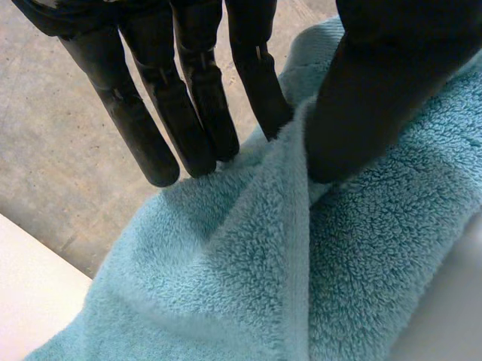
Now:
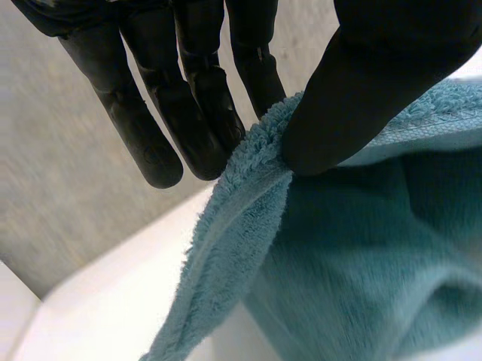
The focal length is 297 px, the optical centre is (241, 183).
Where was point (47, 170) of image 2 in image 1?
[97, 163]
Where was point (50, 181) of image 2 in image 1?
[103, 175]
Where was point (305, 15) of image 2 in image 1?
out of view
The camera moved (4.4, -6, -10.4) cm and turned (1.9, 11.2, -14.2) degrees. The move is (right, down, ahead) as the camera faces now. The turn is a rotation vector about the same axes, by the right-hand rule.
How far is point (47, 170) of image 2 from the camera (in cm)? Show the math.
Same point in image 1: (97, 163)
Lens distortion: small
With the camera's turn undone = (97, 163) rotated by (-1.9, -11.2, 14.2) degrees = (28, 124)
Disparity in y = 124 - 170 = -46 px
Pixels from centre = 124 - 183 = -59 px
Depth = (focal length * move down - pixels from centre * move ahead) / disparity = (297 * (-6) - (-59) * (-10.4)) / (-46) = (-1782 - 613.6) / (-46) = -2395.6 / (-46) = 52.1 cm
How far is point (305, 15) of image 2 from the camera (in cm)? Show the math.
Same point in image 1: out of view, so can't triangulate
Depth: about 63.9 cm
